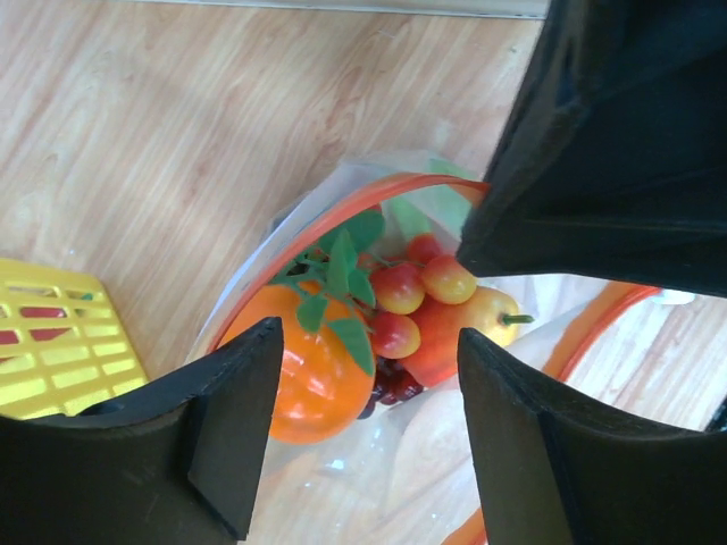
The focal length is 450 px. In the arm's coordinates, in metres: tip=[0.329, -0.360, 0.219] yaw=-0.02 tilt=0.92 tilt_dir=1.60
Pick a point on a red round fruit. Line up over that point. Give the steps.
Red round fruit: at (394, 337)
Where the gripper would land: (378, 320)
Gap right in the image ≈ 0.008 m
Gap up in the image ≈ -0.008 m
Image right, in the arm's axes = (cos(yaw), sin(yaw)) = (cos(-0.02), sin(-0.02)) = (1.000, -0.020)
Image up, in the arm's axes = (-sin(yaw), cos(yaw)) = (0.020, 1.000)
Move = gap right · image right + gap up · image up = 0.008 · (1.000, -0.020) + (-0.008) · (0.020, 1.000) = (0.008, -0.008) m
Target = tip + move = (0.329, -0.360) + (0.008, -0.008) = (0.337, -0.368) m
Distance to move = √(0.008² + (-0.008)²) = 0.011 m
Lined up already (within 0.02 m)? 0.011 < 0.02, so yes
